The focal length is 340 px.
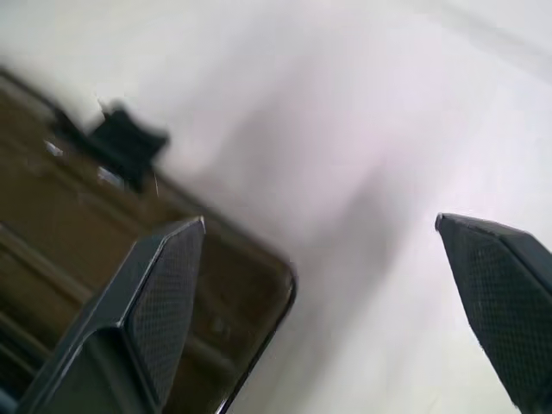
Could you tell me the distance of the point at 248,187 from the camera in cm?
15.0

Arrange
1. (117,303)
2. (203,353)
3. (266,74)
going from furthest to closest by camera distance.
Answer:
(266,74)
(203,353)
(117,303)

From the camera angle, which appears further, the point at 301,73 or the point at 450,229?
the point at 301,73

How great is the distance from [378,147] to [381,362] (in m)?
0.094

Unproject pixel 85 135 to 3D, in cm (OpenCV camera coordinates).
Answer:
(-8.4, -3.2, 15.3)

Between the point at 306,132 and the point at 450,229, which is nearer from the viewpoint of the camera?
the point at 450,229

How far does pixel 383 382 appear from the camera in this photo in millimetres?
128

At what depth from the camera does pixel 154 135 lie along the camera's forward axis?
0.509ft

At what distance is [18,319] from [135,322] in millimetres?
107

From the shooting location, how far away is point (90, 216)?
0.143 m

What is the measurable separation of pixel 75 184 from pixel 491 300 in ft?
0.508

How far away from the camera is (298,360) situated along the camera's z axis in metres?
0.130

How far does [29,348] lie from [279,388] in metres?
0.097

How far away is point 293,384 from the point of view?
12.8cm

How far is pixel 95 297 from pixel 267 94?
0.132 metres

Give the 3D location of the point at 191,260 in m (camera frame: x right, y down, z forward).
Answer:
(-0.021, 0.014, 0.090)

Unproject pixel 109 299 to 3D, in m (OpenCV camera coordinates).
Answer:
(-0.030, 0.017, 0.062)

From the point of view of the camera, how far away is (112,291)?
6.3cm

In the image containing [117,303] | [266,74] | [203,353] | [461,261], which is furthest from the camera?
[266,74]

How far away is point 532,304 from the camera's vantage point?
6.3cm

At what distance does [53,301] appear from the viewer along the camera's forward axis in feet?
0.440

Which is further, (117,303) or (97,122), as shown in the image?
(97,122)
